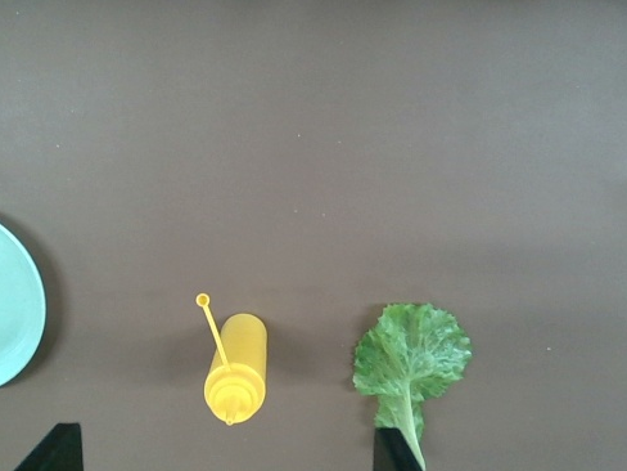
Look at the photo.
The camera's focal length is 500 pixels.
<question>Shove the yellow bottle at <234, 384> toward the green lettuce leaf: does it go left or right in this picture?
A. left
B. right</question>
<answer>B</answer>
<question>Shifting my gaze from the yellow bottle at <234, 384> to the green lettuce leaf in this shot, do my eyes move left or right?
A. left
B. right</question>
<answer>B</answer>
